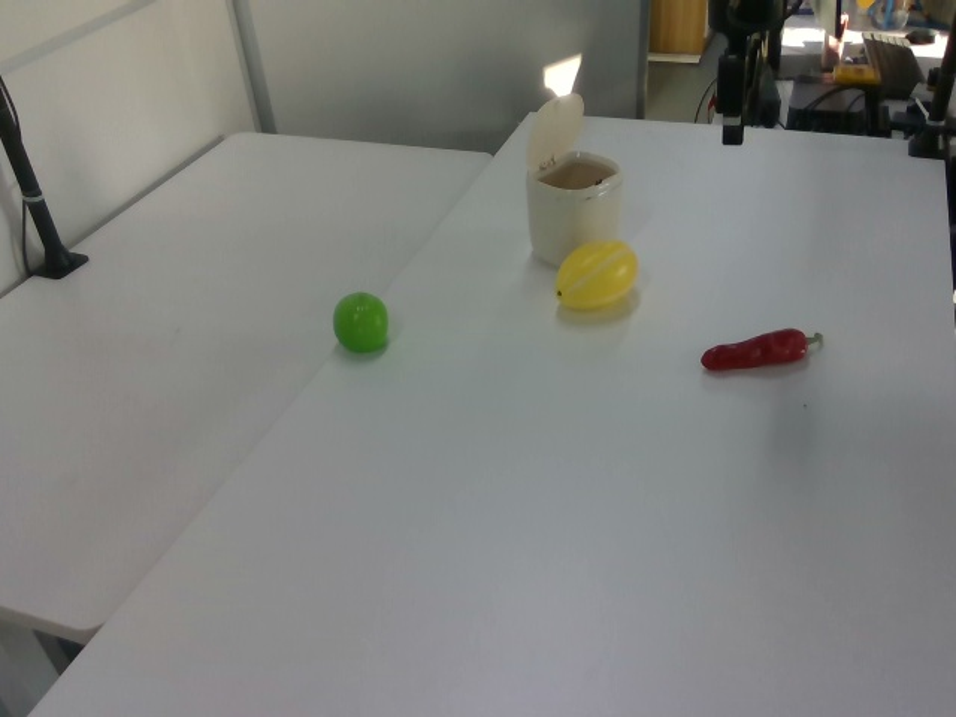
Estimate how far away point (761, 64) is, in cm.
100.8
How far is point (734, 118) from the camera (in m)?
0.969
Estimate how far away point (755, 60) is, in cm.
95.5
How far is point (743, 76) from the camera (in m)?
0.925
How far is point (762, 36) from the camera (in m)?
1.017
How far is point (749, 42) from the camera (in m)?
0.938
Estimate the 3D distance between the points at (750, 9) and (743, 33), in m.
0.024
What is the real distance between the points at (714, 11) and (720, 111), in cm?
10.1
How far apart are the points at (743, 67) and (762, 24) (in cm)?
5.0
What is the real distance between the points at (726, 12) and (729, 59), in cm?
4.8
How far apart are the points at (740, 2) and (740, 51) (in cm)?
5.0
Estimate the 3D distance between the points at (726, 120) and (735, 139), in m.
0.024
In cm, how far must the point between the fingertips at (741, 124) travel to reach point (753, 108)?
4.2
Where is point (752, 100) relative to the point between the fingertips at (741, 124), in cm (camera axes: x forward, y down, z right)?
2.1, -3.3, 1.8
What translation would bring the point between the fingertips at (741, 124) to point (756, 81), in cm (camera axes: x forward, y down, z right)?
0.6, -5.1, 1.9
